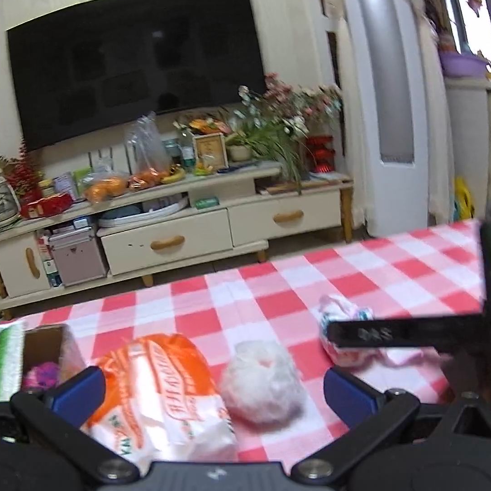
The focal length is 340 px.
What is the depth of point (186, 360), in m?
0.259
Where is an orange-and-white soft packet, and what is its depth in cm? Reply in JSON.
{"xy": [164, 403], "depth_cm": 20.4}
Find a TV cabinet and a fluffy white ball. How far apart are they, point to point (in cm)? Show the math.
TV cabinet: at (173, 227), depth ≈ 132.6 cm
Fluffy white ball: at (261, 390), depth ≈ 23.3 cm
Gap across the image ≈ 38.2 cm
Depth gap = 132.6 − 23.3 = 109.3 cm
Distance = √(gap across the image² + depth gap²) = √(38.2² + 109.3²) = 115.8 cm
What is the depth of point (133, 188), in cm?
127.1
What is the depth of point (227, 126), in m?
1.436
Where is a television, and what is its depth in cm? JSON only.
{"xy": [137, 59], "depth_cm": 121.2}
